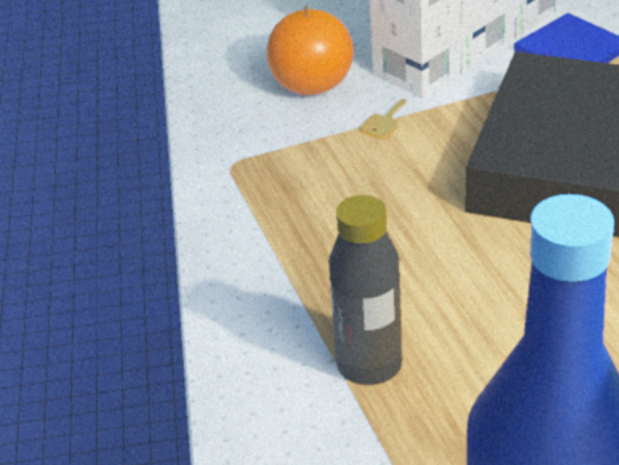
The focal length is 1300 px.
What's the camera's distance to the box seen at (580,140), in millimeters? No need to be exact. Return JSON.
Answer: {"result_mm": 949}
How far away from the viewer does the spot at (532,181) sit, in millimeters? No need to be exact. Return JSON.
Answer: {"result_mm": 922}
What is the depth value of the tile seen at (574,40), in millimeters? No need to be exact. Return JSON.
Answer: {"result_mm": 1122}
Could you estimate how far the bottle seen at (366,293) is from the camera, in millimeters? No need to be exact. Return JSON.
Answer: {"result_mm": 783}
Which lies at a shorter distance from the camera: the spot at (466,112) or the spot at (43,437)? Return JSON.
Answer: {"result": "spot at (466,112)"}
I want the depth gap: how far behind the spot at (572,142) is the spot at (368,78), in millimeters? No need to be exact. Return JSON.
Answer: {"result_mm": 165}
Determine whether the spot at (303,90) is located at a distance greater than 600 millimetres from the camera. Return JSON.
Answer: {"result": true}
